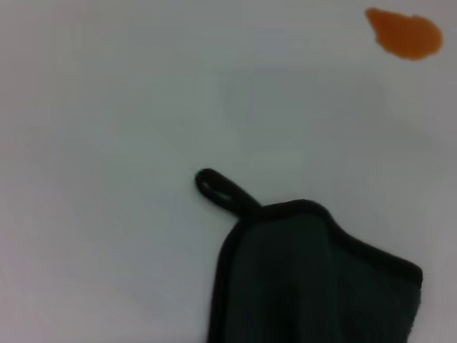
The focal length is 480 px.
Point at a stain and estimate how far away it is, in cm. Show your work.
Pixel: (412, 38)
Endpoints: (375, 30), (442, 42)
Apparent size = √((442 - 375)² + (42 - 30)²) = 68 px
True size ≈ 4.4 cm
Depth = focal length · true size / apparent size = 480 · 4.4 / 68 = 31.1 cm
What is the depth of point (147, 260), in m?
0.25
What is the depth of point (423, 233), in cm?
25.8
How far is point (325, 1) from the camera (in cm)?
34.7
